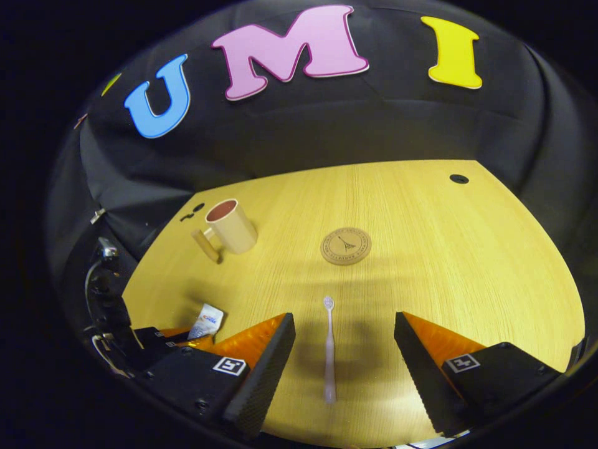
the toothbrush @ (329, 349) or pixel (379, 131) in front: toothbrush @ (329, 349)
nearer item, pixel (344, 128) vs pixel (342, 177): pixel (344, 128)
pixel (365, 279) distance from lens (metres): 0.274
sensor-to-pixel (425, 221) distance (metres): 0.322
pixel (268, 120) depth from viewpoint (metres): 0.476
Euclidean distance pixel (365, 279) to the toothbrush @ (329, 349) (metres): 0.129
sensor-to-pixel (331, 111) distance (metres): 0.431
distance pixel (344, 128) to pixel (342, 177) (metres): 0.158
